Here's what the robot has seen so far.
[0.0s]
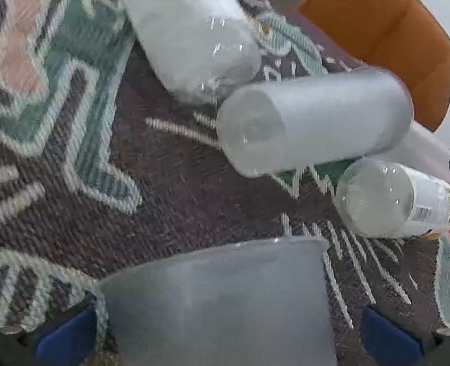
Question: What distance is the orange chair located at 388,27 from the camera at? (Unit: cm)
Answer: Approximately 80.0cm

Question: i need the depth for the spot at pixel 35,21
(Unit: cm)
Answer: Approximately 20.9cm

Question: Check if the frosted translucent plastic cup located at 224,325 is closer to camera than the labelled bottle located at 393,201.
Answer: Yes

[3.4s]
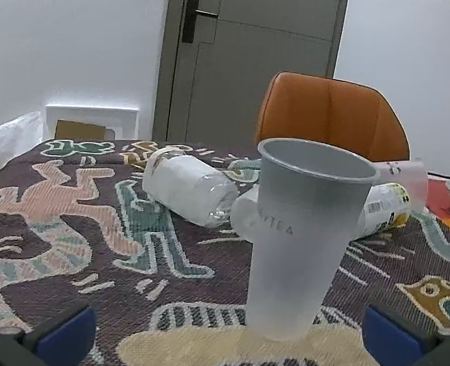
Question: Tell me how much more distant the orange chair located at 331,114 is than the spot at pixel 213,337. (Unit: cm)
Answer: Approximately 79.5cm

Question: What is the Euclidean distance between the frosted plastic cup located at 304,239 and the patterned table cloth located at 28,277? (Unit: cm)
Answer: Approximately 23.9cm

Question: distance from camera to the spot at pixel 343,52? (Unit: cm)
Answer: Approximately 191.9cm

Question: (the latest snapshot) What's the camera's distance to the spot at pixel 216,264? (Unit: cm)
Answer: Approximately 39.5cm

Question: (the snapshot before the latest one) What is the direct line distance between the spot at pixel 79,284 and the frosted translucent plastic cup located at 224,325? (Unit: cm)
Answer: Approximately 7.3cm

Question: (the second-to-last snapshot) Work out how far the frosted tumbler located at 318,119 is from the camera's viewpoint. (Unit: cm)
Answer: Approximately 25.2cm

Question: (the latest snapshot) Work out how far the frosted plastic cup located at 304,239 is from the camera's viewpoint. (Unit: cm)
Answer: Approximately 25.7cm

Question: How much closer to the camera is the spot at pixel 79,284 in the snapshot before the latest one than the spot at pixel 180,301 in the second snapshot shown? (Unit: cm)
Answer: 17.8cm

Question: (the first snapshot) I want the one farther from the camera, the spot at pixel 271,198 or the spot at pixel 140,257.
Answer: The spot at pixel 271,198

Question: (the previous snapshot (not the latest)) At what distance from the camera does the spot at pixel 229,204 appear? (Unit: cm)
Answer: Approximately 23.5cm

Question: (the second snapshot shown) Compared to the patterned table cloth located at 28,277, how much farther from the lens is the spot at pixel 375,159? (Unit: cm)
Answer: Approximately 76.4cm

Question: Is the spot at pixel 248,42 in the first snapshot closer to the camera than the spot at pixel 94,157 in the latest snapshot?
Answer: Yes

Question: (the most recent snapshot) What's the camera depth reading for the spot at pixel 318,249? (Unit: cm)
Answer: Approximately 26.3cm

